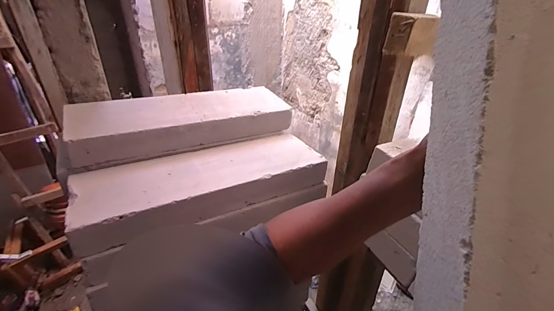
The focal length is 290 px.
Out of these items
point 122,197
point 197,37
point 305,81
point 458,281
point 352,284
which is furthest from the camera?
point 305,81

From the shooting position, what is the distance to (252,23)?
2.28 metres

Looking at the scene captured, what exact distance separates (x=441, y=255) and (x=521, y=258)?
0.06 m

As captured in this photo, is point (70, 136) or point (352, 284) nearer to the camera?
point (70, 136)

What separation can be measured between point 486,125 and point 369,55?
0.43m

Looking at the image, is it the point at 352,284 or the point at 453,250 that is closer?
the point at 453,250

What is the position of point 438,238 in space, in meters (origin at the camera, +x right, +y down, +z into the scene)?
(0.145, 0.074, 0.256)

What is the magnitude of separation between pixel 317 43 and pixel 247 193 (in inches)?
70.45

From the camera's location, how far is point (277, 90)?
267.9cm

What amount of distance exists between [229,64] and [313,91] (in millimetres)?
734

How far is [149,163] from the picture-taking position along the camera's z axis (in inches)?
27.68

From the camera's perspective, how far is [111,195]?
0.59 m

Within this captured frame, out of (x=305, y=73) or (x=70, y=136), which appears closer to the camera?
(x=70, y=136)

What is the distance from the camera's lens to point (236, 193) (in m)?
0.65

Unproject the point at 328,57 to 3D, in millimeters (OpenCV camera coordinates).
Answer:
(376, -724, 2100)

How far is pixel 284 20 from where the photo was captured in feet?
7.85

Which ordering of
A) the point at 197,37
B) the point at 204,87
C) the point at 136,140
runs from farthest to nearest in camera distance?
the point at 204,87 > the point at 197,37 > the point at 136,140

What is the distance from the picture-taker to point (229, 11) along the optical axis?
2.17 meters

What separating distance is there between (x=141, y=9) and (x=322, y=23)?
1.24 meters

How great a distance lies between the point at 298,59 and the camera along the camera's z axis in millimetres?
2394

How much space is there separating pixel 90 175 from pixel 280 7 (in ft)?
7.15

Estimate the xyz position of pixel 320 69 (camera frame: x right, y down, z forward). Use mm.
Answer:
(337, -664, 2197)

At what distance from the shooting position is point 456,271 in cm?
23.0
